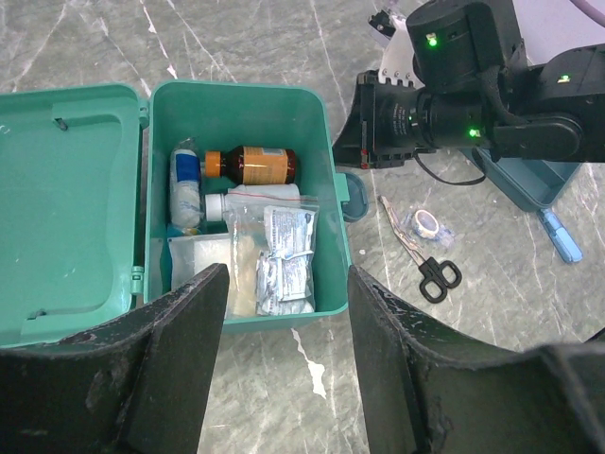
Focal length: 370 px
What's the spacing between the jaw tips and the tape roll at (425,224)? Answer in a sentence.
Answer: Measured at the fingertips, my distance to the tape roll at (425,224) is 34.3 centimeters.
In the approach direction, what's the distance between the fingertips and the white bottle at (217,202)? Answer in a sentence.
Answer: The approach-axis offset between the TCP and the white bottle at (217,202) is 18.6 centimeters.
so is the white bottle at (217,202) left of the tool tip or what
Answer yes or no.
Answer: yes
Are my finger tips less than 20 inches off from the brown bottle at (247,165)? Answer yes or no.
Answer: yes
